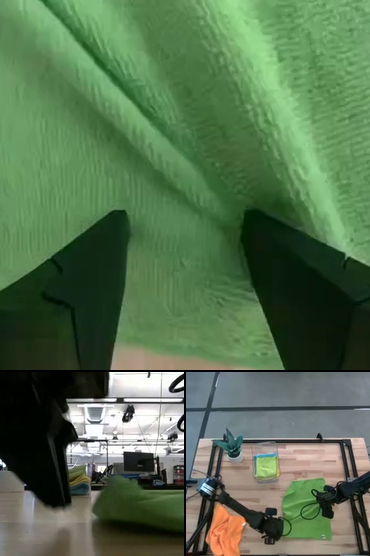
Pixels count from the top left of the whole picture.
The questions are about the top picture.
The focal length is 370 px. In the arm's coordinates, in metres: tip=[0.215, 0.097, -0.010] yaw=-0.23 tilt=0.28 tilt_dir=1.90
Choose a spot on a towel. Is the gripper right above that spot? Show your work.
Towel: at (191, 192)
Spot straight below the gripper: (197, 228)
Gap right in the image ≈ -0.002 m
Gap up in the image ≈ 0.012 m
Image right, in the arm's axes = (cos(yaw), sin(yaw)) = (cos(-0.23), sin(-0.23)) = (0.974, -0.228)
Image up, in the arm's axes = (-sin(yaw), cos(yaw)) = (0.228, 0.974)
Move = gap right × image right + gap up × image up = -0.002 × (0.974, -0.228) + 0.012 × (0.228, 0.974) = (0.001, 0.012) m
New position = tip + move = (0.215, 0.097) + (0.001, 0.012) = (0.216, 0.109) m
Length of the move = √(0.001² + 0.012²) = 0.012 m
Lined up (within 0.02 m)? 0.012 < 0.02, so yes
